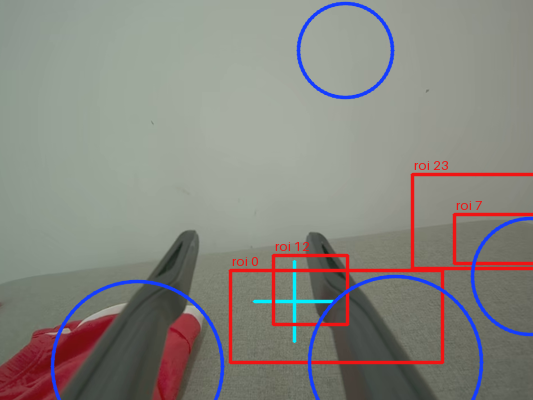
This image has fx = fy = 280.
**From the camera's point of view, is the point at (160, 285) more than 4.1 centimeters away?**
yes

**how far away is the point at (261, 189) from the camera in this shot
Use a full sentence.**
The distance between the lens and the point at (261, 189) is 63.5 centimeters.

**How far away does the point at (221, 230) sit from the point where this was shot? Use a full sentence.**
Judging by eye, the point at (221, 230) is 66.9 centimeters from the camera.

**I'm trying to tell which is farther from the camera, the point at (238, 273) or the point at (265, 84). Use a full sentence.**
Seen from the camera, of the point at (238, 273) and the point at (265, 84) the further one is the point at (265, 84).

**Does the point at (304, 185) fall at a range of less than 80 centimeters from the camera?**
yes

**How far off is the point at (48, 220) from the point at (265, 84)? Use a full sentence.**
distance from the point at (265, 84) to the point at (48, 220) is roughly 65.9 centimeters

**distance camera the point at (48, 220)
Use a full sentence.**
Looking through the camera, the point at (48, 220) is about 70.2 centimeters away.

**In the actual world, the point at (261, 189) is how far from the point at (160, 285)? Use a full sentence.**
Measured in 3D, the distance from the point at (261, 189) to the point at (160, 285) is 55.7 centimeters.

